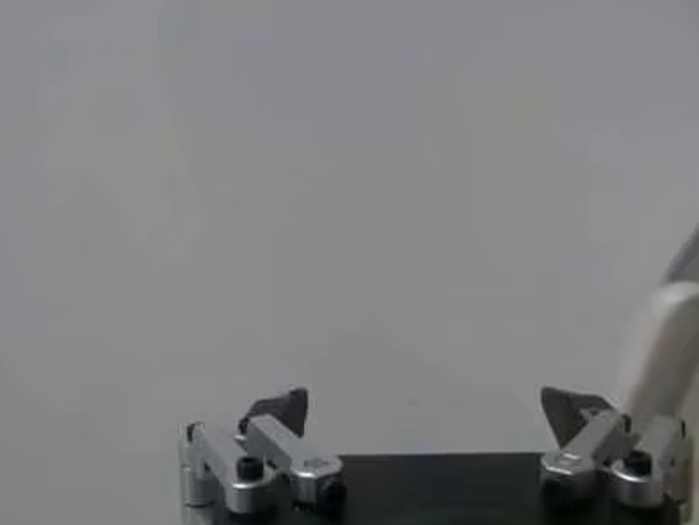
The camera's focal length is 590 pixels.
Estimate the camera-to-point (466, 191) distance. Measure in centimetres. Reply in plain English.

57.8 cm from the camera.

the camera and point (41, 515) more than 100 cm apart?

no

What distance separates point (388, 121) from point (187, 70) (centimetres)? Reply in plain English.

~19.9 cm

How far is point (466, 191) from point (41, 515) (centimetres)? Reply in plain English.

About 50.1 cm.

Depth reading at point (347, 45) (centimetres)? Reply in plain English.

58.4 cm, roughly.

